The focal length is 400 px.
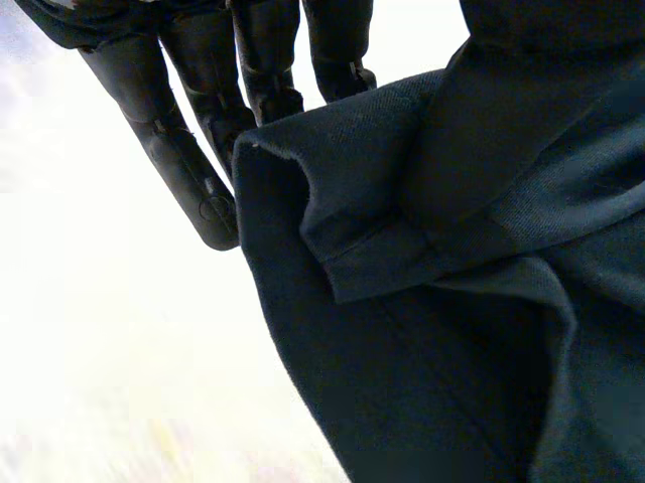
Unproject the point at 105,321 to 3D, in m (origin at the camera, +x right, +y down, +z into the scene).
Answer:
(-0.327, 0.115, 0.590)

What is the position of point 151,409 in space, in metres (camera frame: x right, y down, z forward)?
(-0.241, 0.231, 0.551)

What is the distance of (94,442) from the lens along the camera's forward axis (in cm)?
53.2

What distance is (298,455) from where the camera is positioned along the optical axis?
54.7 cm

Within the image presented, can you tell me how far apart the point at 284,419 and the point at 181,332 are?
0.652 ft

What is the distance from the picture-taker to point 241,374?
0.578 m

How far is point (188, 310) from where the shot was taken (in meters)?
0.608

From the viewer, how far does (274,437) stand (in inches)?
21.74

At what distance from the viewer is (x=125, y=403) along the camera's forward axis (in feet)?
1.810

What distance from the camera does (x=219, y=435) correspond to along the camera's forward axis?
0.546m

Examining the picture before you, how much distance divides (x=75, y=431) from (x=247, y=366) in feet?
0.797

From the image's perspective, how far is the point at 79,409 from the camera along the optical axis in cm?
54.4

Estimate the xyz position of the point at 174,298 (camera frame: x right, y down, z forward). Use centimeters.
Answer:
(-23.0, 8.3, 61.2)

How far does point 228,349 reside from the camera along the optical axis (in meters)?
0.590

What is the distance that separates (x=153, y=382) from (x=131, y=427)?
0.062 metres

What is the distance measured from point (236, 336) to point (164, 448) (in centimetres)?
17.5

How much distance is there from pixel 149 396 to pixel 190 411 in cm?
6.2
